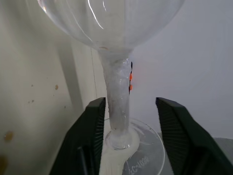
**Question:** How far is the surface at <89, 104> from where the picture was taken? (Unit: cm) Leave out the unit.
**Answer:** 8.2

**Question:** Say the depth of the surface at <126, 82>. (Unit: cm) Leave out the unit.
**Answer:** 9.4

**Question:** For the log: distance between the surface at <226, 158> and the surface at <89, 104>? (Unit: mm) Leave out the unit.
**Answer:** 68

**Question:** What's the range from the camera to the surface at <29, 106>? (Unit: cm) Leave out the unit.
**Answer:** 8.4

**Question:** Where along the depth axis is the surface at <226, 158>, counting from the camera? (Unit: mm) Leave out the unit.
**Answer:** 61

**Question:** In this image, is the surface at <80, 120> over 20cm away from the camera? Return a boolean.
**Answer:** False

